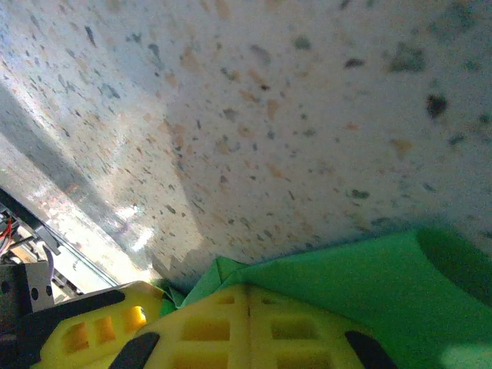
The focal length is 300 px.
left or right to line up w/ the green paper at (417, 286)? right
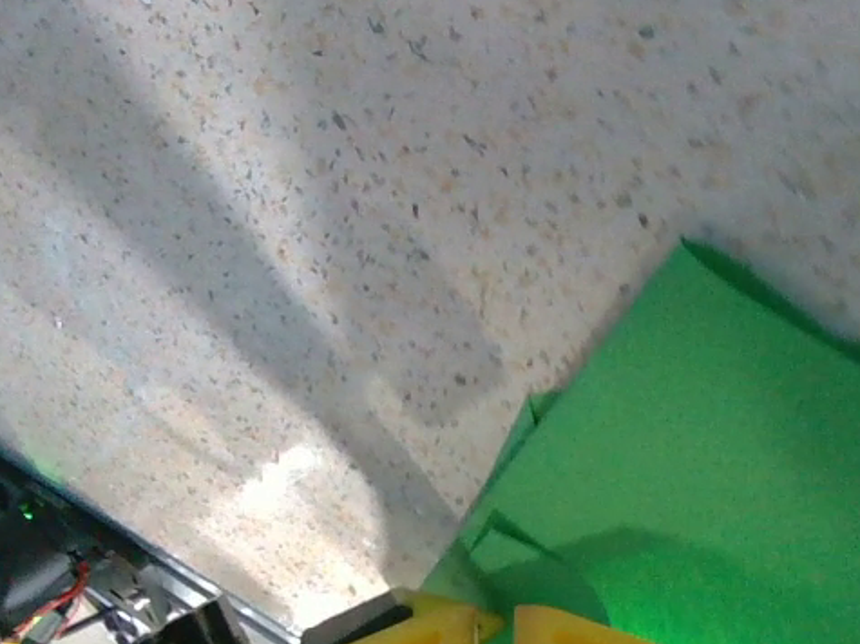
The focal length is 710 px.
left or right to line up w/ the green paper at (757, 492)? right
